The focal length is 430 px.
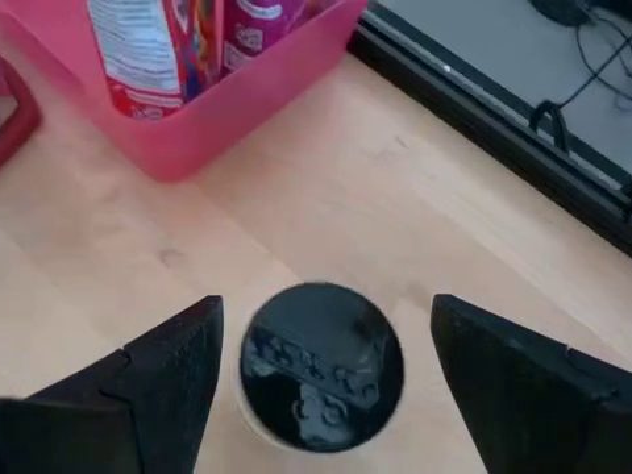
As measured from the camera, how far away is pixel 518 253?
0.882ft

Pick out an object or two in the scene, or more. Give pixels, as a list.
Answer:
- dark-lidded jar [320,356]

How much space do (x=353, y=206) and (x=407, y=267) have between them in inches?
1.93

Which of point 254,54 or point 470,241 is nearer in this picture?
point 254,54

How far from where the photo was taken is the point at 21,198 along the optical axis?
229 mm

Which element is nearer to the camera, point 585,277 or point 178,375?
point 178,375

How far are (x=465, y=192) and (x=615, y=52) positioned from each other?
1939 millimetres

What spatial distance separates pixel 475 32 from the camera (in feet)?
5.50

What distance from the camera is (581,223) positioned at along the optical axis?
0.29 metres

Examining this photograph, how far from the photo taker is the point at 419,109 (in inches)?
12.02

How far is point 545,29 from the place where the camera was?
1.74 metres

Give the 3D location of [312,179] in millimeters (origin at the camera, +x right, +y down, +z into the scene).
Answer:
(-3, -36, 267)

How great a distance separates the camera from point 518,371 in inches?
2.96

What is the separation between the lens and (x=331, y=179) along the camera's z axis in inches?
10.58

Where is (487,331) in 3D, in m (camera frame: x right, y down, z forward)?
(0.033, 0.018, 0.084)

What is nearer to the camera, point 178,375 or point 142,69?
point 178,375

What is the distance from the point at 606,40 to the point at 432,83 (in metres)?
1.95

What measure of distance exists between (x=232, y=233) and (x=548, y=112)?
1.27 m
